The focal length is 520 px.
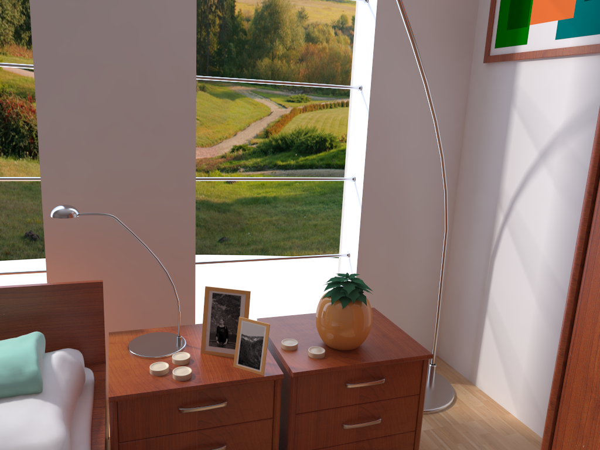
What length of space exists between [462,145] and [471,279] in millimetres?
580

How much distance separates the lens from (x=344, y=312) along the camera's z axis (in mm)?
1481

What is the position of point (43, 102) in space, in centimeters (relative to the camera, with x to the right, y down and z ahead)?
(-83, -40, 168)

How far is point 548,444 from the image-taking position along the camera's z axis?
1.25 m

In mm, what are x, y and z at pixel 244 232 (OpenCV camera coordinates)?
(-430, 57, 4039)

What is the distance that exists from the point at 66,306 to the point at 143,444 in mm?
531

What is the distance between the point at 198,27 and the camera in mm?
3660

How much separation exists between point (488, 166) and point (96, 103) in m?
1.49

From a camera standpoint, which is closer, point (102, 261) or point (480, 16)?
point (102, 261)

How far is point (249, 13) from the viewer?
3.68 metres

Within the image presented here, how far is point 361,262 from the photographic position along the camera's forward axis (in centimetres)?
222

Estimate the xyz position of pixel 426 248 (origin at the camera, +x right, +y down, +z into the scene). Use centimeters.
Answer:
(56, 11, 231)

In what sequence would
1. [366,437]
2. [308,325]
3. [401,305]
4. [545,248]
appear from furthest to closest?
[401,305], [545,248], [308,325], [366,437]

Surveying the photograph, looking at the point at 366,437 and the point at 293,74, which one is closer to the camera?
the point at 366,437

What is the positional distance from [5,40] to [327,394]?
10.6 ft

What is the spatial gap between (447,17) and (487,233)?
34.9 inches

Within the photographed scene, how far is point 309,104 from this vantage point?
3857 millimetres

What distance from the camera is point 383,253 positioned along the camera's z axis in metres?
2.24

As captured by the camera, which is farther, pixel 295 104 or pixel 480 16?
pixel 295 104

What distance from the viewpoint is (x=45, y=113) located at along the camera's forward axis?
66.5 inches

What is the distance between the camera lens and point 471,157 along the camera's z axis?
7.21ft

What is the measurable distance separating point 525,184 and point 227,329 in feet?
3.99

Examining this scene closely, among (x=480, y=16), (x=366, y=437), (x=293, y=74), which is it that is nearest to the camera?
(x=366, y=437)
